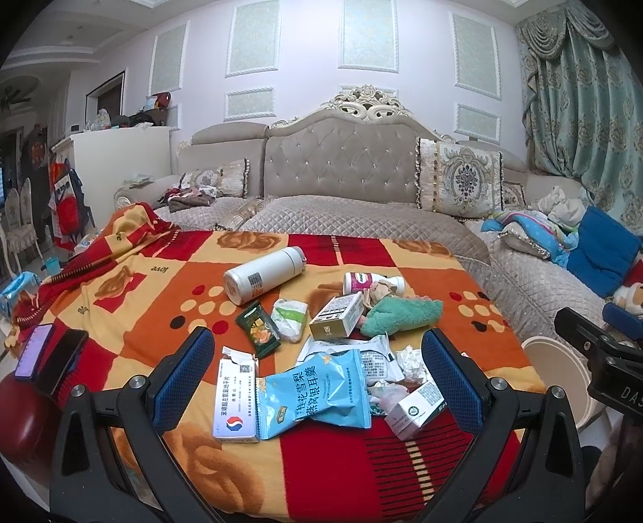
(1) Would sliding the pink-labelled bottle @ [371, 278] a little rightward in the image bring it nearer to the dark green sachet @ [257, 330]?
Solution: no
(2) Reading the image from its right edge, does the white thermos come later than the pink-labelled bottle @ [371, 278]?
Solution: yes
